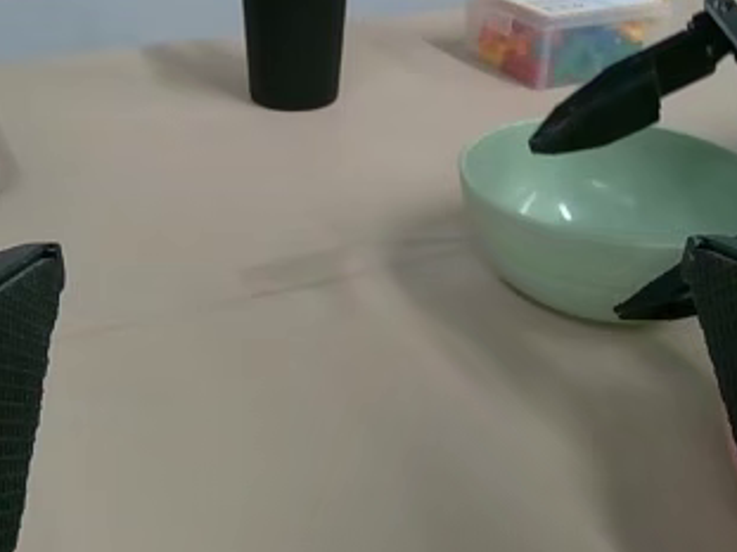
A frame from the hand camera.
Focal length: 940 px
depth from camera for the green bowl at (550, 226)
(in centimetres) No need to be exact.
Looks like 36 centimetres.

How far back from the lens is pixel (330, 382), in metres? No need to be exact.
0.36 metres.

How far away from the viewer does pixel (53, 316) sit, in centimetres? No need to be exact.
10 centimetres, roughly.

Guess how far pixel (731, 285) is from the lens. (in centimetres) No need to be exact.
Around 10 centimetres.

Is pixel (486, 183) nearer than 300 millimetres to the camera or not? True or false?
false

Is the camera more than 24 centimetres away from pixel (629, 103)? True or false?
true

